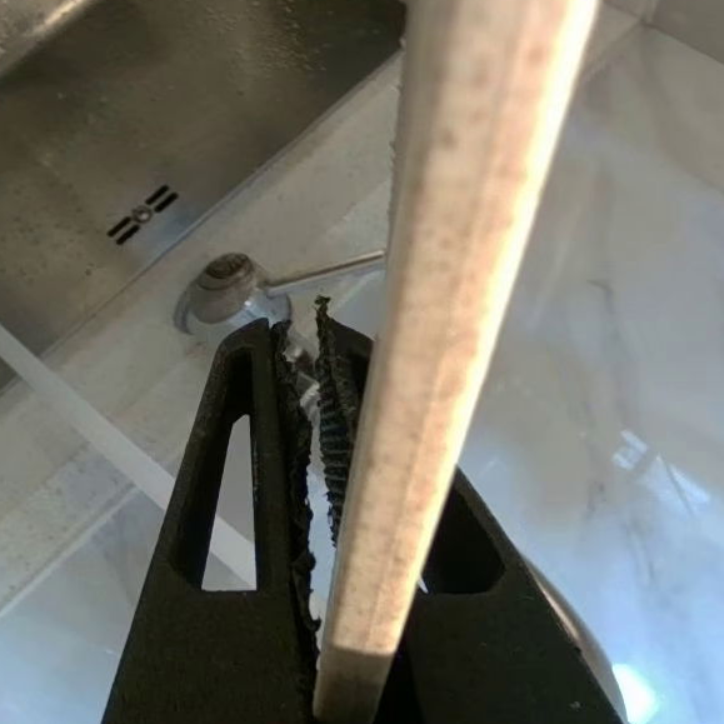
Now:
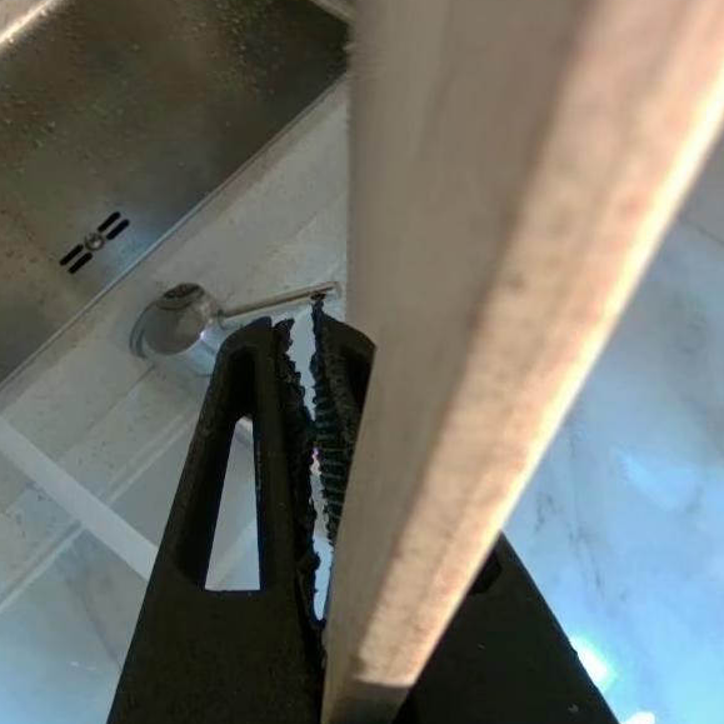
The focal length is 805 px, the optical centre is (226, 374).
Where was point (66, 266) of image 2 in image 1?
[114, 238]
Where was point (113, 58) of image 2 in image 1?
[166, 35]
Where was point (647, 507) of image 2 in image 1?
[705, 499]
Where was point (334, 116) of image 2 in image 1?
[387, 89]
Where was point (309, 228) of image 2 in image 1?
[358, 210]
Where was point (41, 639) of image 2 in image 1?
[78, 611]
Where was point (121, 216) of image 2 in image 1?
[170, 190]
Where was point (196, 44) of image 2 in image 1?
[250, 22]
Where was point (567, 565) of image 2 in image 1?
[619, 556]
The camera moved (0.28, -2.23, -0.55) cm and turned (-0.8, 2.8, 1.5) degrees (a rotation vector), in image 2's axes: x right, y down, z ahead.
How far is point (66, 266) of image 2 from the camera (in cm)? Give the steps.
Same point in image 1: (114, 238)
Lens distortion: small
Corrected for the turn = (114, 238) rotated by (0.8, -2.8, -1.5) degrees = (70, 229)
Parallax in y = 229 - 266 = -37 px
Pixels from centre = 229 - 374 = -145 px
Depth = (focal length * move down - pixels from centre * move ahead) / parallax = (805 * (-2.23) - (-145) * (-0.55)) / (-37) = (-1795.15 - 79.75) / (-37) = -1874.9 / (-37) = 50.7 cm
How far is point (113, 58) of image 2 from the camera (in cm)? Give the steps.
Same point in image 1: (166, 35)
Lens distortion: small
Corrected for the turn = (166, 35) rotated by (0.8, -2.8, -1.5) degrees = (117, 22)
Parallax in y = 22 - 58 = -36 px
Pixels from centre = 22 - 374 = -352 px
Depth = (focal length * move down - pixels from centre * move ahead) / parallax = (805 * (-2.23) - (-352) * (-0.55)) / (-36) = (-1795.15 - 193.6) / (-36) = -1988.75 / (-36) = 55.2 cm
